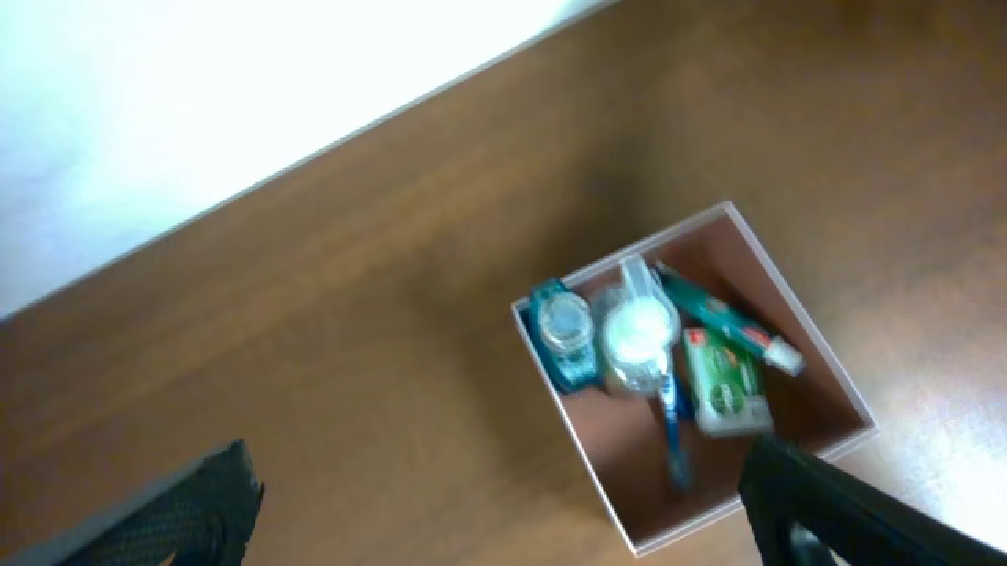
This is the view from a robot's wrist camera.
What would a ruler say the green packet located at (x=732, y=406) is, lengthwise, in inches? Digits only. 3.2
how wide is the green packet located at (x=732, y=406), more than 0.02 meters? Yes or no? yes
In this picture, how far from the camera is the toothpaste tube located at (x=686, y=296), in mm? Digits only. 444
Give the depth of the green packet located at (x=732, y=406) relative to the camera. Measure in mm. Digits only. 417
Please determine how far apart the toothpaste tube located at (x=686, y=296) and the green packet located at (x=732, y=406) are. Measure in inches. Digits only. 3.9
